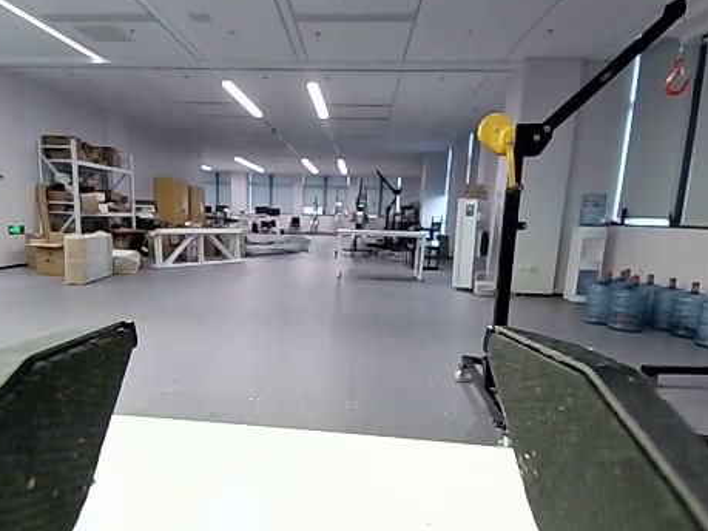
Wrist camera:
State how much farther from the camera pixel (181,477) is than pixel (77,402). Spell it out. Thirty centimetres
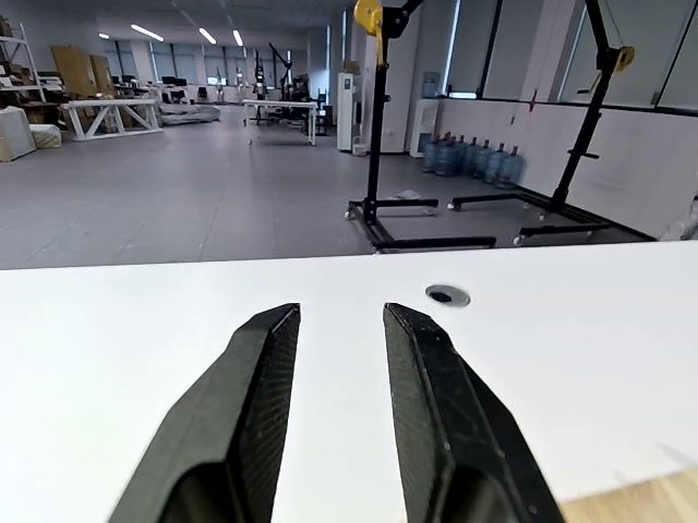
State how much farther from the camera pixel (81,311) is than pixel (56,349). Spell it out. Five centimetres
